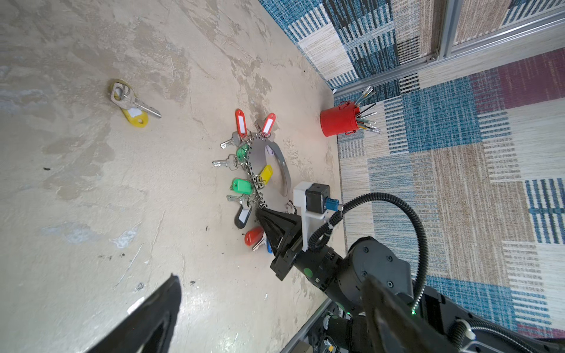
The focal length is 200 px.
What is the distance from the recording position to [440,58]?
68.7cm

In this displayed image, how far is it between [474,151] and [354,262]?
700 mm

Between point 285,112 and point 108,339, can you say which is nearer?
point 108,339

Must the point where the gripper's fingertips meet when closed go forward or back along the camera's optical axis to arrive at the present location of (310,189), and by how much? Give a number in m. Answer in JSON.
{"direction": "forward", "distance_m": 0.179}

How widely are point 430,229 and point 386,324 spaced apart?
787mm

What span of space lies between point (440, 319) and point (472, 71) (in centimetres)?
76.8

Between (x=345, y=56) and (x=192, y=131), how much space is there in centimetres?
65.6

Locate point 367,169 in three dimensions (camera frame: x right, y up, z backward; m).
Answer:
(0.400, 0.002, -0.819)

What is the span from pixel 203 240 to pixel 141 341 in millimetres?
219

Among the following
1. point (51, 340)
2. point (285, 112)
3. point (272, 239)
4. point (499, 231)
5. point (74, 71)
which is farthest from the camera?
point (499, 231)

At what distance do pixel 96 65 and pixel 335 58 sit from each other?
0.710 m

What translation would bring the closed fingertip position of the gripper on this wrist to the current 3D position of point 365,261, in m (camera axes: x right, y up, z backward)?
(0.110, -0.048, -0.136)

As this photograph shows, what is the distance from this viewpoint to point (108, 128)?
0.203 meters

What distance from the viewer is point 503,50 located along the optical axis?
2.008 feet

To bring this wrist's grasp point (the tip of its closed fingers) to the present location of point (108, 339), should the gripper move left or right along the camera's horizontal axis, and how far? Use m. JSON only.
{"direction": "left", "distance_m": 0.049}

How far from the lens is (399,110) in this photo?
0.770 metres

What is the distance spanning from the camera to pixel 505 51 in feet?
2.000

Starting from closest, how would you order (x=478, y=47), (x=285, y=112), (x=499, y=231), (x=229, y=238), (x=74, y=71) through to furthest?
(x=74, y=71) < (x=229, y=238) < (x=285, y=112) < (x=499, y=231) < (x=478, y=47)

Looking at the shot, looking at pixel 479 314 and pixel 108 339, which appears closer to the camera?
pixel 108 339

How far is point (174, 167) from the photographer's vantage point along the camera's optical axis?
0.836ft

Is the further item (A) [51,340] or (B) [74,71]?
(B) [74,71]

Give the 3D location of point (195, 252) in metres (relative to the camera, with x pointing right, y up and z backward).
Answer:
(-0.102, -0.102, -0.265)

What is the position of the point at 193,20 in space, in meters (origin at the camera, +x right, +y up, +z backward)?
(-0.119, 0.216, -0.304)

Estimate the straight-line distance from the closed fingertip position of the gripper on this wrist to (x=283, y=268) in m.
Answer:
0.224

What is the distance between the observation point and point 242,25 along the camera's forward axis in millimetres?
399

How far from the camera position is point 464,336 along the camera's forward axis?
239mm

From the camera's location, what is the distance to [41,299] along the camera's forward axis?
0.156 metres
